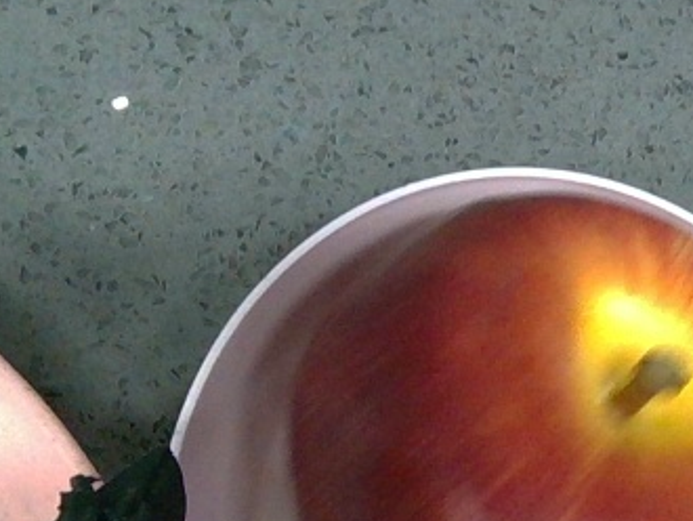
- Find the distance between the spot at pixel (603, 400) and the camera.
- approx. 9.6 centimetres
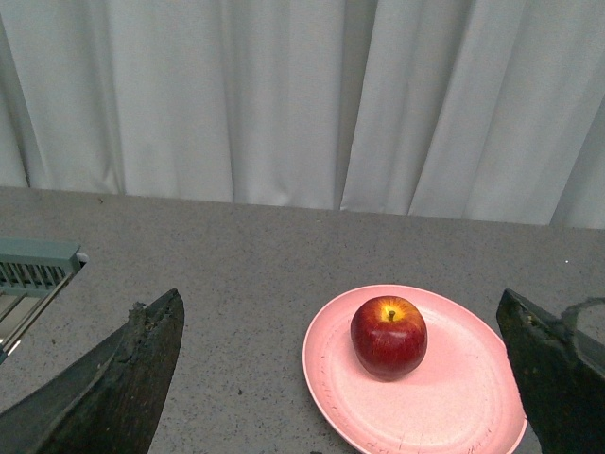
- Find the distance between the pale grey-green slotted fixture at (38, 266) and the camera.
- approx. 57.8 centimetres
